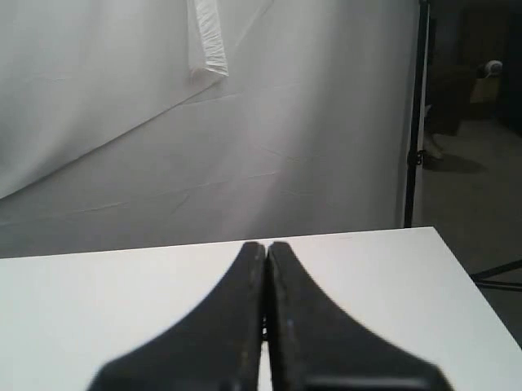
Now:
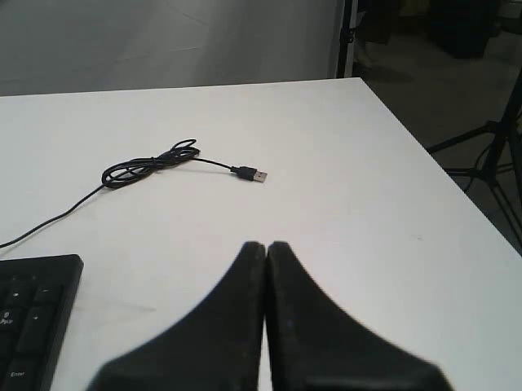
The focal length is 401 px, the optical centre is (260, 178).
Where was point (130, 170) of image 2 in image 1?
hidden
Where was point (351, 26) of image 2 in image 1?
[419, 148]
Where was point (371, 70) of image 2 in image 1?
[442, 161]
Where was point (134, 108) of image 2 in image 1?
[219, 267]
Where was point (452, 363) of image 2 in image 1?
out of view
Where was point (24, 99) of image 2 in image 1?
[126, 256]
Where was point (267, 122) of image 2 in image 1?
[341, 287]
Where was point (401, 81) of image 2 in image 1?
[475, 171]
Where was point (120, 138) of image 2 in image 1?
hidden
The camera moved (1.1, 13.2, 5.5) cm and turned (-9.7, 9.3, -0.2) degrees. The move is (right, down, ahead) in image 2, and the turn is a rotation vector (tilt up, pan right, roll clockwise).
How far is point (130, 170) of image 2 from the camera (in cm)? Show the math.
Match in image 1: hidden, so can't triangulate
Depth ≈ 43.2 cm
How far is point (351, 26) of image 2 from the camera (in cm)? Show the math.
Match in image 1: (419, 148)
Lens distortion: small
With the camera's turn undone = (419, 148) rotated by (9.7, -9.3, 0.2) degrees = (351, 82)
Disparity in y = 82 − 26 = 56 px
Pixels from centre = 82 − 178 = -96 px
Depth = (focal length × move down − pixels from centre × move ahead) ÷ disparity = (401 × 13.2 − (-96) × 5.5) ÷ 56 = (5293.2 − (-528)) ÷ 56 = 5821.2 ÷ 56 = 104.0 cm
